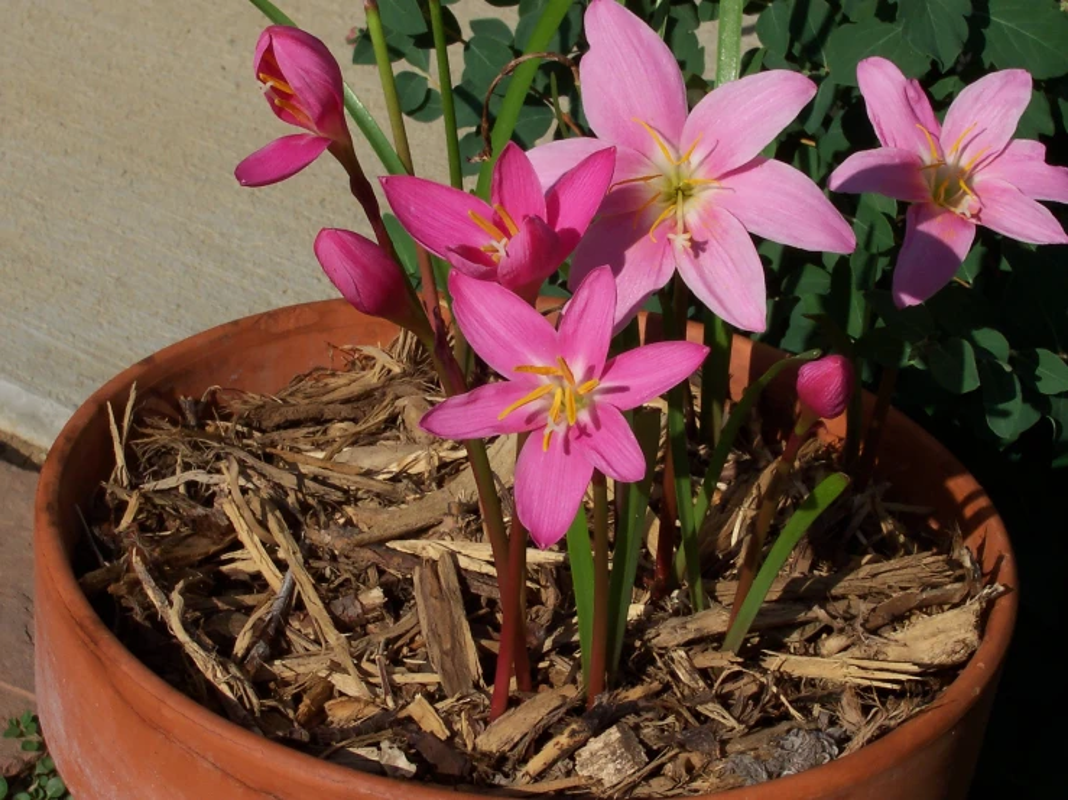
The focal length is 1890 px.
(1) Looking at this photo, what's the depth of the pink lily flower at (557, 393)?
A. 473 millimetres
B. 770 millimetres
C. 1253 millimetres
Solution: A
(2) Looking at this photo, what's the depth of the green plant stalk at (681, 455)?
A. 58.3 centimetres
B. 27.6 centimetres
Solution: A
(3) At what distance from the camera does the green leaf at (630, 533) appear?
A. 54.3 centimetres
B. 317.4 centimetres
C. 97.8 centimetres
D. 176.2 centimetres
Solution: A
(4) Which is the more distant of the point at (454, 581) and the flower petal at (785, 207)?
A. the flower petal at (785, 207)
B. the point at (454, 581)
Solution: B
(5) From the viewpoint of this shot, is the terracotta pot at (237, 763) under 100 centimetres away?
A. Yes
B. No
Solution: A
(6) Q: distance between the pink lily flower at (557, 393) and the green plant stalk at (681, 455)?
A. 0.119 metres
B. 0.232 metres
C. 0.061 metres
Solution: A
